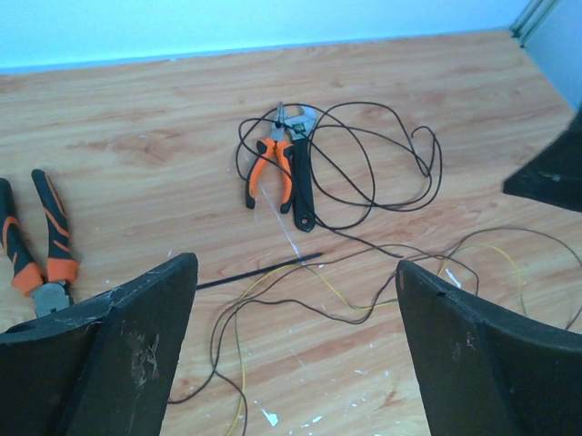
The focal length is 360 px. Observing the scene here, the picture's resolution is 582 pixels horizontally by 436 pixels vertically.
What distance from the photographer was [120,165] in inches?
16.28

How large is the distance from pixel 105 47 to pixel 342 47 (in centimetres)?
35.3

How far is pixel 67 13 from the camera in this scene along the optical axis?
43.1 centimetres

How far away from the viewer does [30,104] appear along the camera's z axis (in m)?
0.432

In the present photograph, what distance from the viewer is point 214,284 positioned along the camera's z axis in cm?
36.8

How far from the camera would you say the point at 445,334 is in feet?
0.325

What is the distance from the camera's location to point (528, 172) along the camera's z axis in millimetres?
303

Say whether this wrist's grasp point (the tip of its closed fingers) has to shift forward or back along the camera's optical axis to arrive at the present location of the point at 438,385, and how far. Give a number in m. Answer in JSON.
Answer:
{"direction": "back", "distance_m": 0.046}

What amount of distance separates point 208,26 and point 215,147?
0.198 metres

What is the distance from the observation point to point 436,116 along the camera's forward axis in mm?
536

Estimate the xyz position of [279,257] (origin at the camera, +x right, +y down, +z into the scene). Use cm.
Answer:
(-1.9, 4.0, 39.3)

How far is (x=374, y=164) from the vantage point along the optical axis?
47.4 centimetres

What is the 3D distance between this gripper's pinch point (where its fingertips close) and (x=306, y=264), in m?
0.247

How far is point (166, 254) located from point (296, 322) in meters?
0.153

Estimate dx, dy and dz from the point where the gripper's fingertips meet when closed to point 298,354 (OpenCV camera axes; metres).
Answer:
(0.003, 0.113, 0.200)

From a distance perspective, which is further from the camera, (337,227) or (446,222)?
(446,222)

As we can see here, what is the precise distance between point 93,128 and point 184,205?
0.515ft

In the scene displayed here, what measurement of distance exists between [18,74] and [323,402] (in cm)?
53.7

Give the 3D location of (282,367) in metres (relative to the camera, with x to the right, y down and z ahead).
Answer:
(-0.014, 0.141, 0.342)

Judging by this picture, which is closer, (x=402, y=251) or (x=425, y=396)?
(x=425, y=396)

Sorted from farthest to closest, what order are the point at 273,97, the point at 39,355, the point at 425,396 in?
the point at 273,97 > the point at 425,396 > the point at 39,355

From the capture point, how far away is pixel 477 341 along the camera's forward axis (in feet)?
0.266

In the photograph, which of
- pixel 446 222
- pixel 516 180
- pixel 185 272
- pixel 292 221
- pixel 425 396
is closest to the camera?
pixel 425 396

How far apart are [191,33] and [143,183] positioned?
24.8 cm

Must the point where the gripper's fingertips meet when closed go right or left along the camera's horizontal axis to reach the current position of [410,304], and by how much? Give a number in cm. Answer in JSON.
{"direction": "right", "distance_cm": 4.2}

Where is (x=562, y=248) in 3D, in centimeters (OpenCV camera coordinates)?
(34.9, 3.6, 46.0)

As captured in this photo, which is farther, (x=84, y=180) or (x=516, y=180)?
(x=84, y=180)
